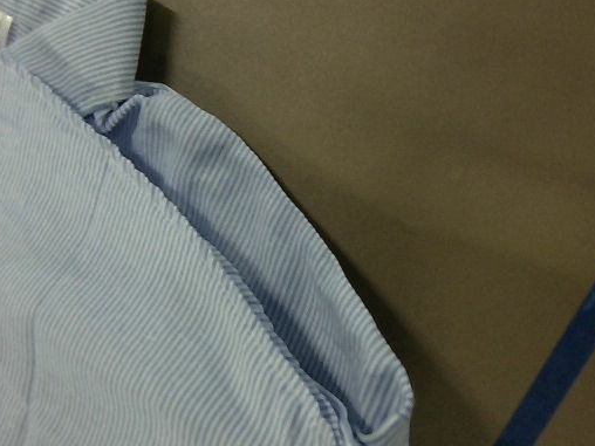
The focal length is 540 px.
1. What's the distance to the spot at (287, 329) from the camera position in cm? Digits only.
20.1
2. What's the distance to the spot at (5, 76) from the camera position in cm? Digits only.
25.2
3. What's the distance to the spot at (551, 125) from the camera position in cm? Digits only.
18.0
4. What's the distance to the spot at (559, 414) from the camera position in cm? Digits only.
18.2
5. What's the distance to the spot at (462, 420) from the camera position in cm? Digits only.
19.2
